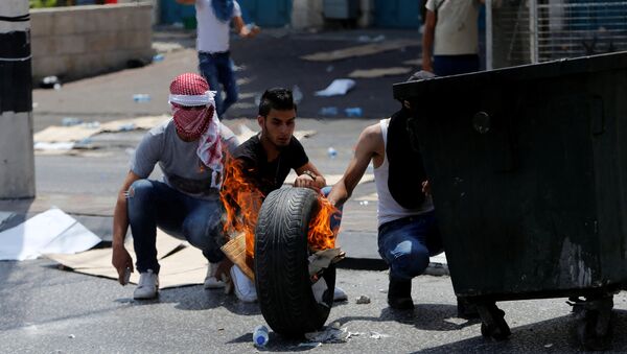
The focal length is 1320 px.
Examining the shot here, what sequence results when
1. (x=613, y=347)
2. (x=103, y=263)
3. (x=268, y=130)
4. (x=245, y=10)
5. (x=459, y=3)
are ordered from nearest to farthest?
(x=613, y=347) < (x=268, y=130) < (x=103, y=263) < (x=459, y=3) < (x=245, y=10)

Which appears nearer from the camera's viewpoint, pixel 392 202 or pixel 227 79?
pixel 392 202

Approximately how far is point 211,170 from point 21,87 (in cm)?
293

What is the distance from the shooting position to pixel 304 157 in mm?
6332

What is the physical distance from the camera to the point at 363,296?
635 cm

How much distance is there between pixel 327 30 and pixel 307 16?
1.36 feet

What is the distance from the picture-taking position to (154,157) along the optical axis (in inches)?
255

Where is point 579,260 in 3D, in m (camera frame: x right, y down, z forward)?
(1.01, 0.32, 5.03)

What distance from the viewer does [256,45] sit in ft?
56.6

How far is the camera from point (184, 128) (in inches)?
253

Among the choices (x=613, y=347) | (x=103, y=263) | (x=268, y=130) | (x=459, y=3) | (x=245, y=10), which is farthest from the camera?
(x=245, y=10)

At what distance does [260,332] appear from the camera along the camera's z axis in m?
5.54

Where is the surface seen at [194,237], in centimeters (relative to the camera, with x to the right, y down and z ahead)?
(-58, 29, 644)

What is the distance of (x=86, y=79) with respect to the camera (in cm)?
1655

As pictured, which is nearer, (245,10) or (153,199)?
(153,199)

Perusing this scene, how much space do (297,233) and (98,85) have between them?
11036 mm

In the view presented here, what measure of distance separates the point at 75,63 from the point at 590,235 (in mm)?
12342

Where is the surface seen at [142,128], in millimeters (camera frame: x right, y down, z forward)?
(-1672, -470, 12961)

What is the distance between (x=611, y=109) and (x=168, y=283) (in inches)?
107

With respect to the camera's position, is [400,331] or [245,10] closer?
[400,331]

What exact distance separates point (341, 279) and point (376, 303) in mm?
640

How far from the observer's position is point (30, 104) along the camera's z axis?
9.05 meters

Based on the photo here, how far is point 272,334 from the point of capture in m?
5.68
